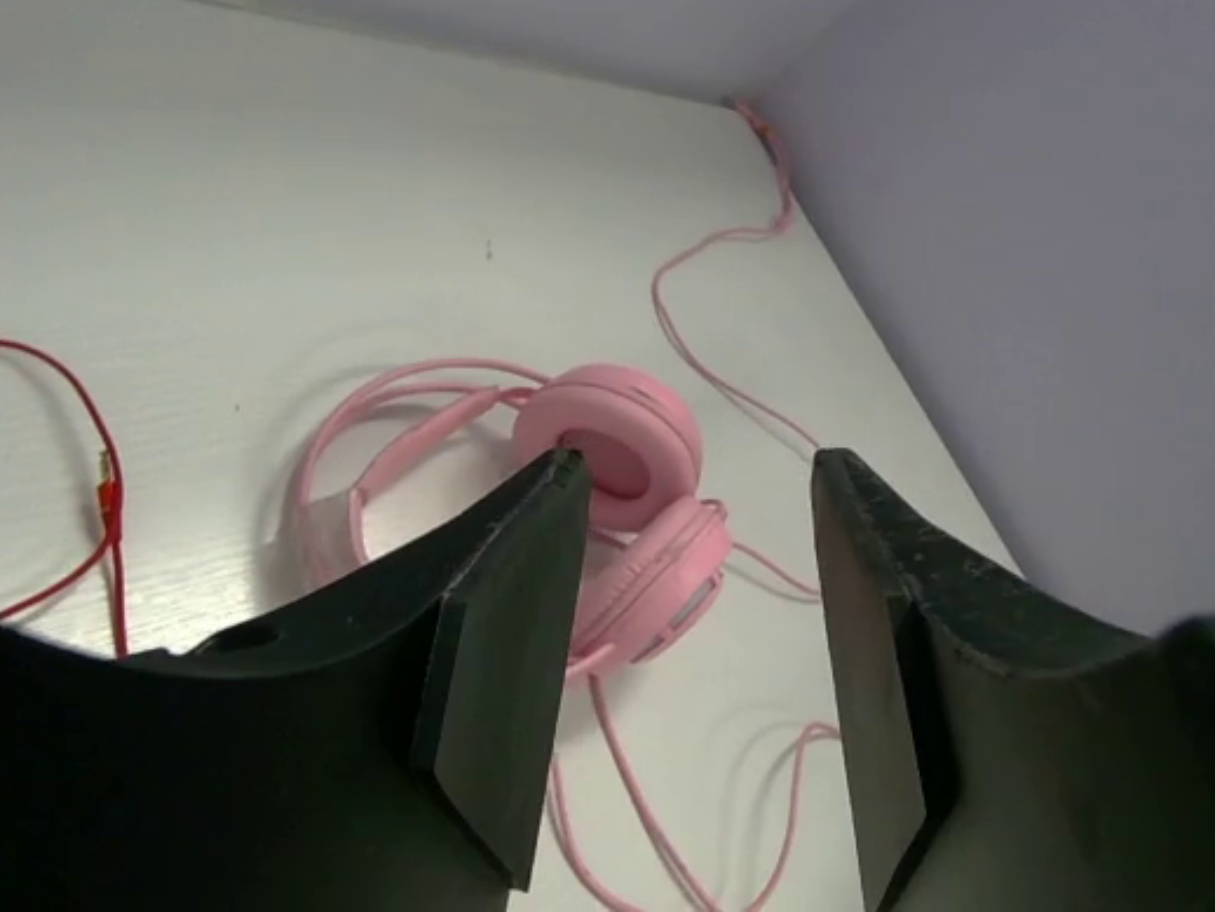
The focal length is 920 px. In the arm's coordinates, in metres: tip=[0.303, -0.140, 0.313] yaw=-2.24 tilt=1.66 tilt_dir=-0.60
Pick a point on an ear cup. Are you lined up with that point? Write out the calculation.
Ear cup: at (660, 584)
Where the gripper would land, going straight down: (138, 899)
Gap right in the picture: about 0.147 m
Gap up in the picture: about 0.139 m
Picture right, in the arm's axes = (cos(yaw), sin(yaw)) = (cos(-2.24), sin(-2.24)) = (-0.620, -0.784)
Picture up, in the arm's axes = (-sin(yaw), cos(yaw)) = (0.784, -0.620)
Move = gap right * picture right + gap up * picture up = 0.147 * (-0.620, -0.784) + 0.139 * (0.784, -0.620) = (0.018, -0.201) m
Target = tip + move = (0.303, -0.140) + (0.018, -0.201) = (0.321, -0.341) m
Distance to move = sqrt(0.018^2 + (-0.201)^2) = 0.202 m
Lined up (within 0.02 m)? 0.202 >= 0.02, so no
